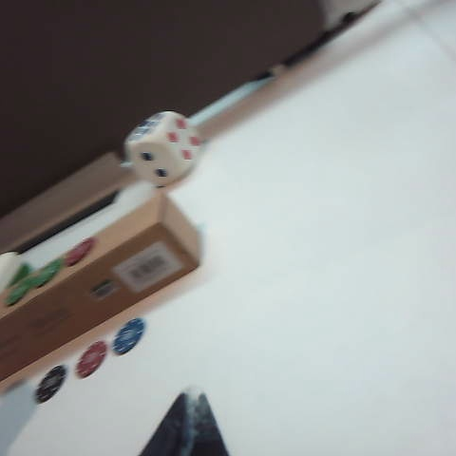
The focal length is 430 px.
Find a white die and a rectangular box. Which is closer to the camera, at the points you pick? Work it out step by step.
White die: at (162, 146), depth ≈ 60.8 cm
Rectangular box: at (149, 247), depth ≈ 42.1 cm
Compare the depths: 42.1 < 60.8
Closer to the camera: rectangular box
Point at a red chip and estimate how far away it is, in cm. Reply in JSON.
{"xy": [92, 356], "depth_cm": 42.8}
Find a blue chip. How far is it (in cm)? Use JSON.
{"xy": [128, 336], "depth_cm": 41.8}
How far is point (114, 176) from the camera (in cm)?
80.6
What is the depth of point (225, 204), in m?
0.501
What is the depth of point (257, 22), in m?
0.663
